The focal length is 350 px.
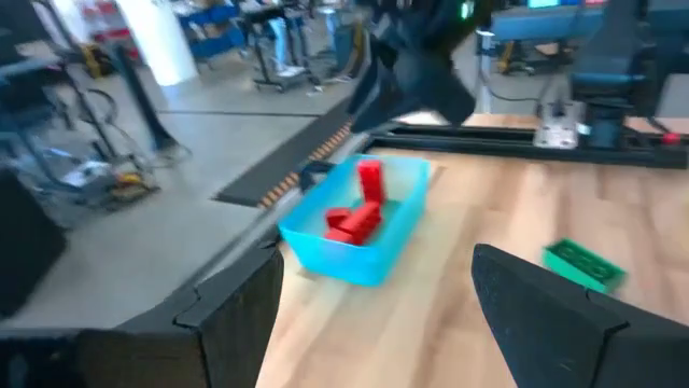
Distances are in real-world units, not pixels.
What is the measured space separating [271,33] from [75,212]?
266.9 centimetres

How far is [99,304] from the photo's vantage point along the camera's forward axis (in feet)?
5.397

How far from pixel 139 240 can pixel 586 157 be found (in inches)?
87.38

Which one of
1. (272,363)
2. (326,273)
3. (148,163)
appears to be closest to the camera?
(272,363)

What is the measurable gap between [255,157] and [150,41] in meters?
3.058

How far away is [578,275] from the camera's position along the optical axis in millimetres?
325

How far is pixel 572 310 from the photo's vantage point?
6.5cm

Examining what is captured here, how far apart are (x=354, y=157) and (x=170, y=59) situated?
16.673 feet

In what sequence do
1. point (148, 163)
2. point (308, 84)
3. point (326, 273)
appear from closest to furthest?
point (326, 273), point (148, 163), point (308, 84)

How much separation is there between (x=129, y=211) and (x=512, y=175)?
2.536 m

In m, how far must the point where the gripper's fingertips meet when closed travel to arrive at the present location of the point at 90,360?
0.082

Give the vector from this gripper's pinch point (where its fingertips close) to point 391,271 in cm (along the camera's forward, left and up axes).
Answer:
(28.5, -3.9, -6.4)

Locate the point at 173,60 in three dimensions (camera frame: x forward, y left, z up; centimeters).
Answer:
(466.9, 234.5, 183.8)

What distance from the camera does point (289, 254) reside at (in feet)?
1.471

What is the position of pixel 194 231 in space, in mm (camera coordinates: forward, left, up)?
(2024, 893, -197)

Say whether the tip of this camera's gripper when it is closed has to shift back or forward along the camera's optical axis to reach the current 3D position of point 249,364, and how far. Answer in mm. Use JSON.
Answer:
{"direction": "back", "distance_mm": 29}

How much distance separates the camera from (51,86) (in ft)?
7.777

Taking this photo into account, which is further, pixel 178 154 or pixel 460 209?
pixel 178 154

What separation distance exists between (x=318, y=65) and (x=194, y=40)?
1.991 m

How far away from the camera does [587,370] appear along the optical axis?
0.205 ft

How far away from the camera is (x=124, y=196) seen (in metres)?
2.579

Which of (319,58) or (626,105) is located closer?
(626,105)

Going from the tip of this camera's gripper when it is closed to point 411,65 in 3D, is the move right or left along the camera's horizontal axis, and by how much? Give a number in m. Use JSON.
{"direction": "right", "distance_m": 0.033}

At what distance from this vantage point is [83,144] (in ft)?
9.603

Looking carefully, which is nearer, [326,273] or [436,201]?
[326,273]

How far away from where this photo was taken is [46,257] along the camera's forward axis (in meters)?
1.914

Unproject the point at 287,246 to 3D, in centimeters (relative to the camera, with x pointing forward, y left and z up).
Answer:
(46.2, 7.9, -6.5)
